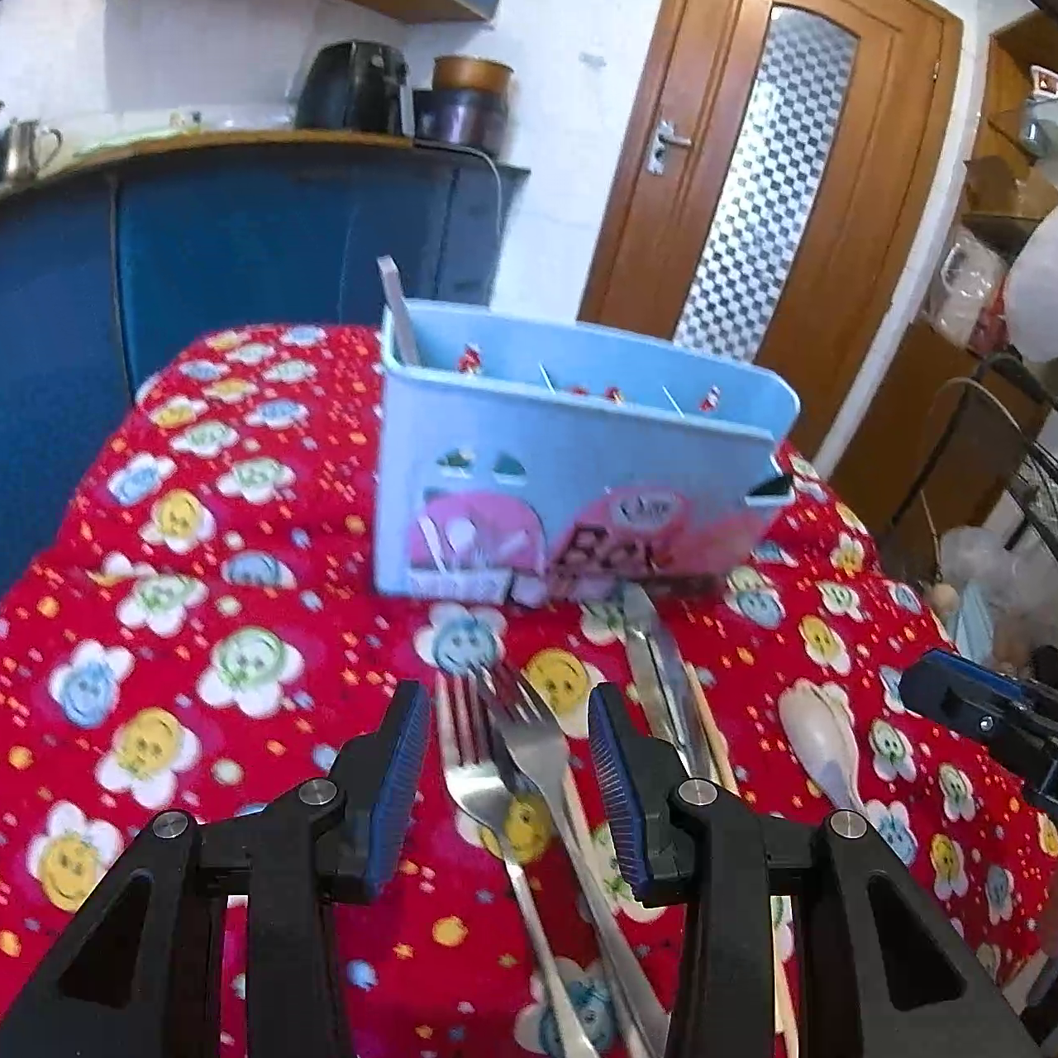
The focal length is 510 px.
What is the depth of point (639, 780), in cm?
8.2
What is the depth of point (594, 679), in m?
0.207
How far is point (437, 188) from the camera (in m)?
0.929
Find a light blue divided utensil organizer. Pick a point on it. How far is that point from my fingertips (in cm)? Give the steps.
Where the fingertips would meet: at (512, 696), depth ≈ 13.1 cm
Light blue divided utensil organizer: at (522, 487), depth ≈ 18.0 cm
Forward = object depth − fingertip depth = 18.0 − 13.1 = 4.9 cm
Right of the fingertips ≈ 0.4 cm
Down from the fingertips ≈ -6.2 cm
Total distance = √(forward² + right² + down²) = √(4.9² + 0.4² + (-6.2)²) = 7.9 cm
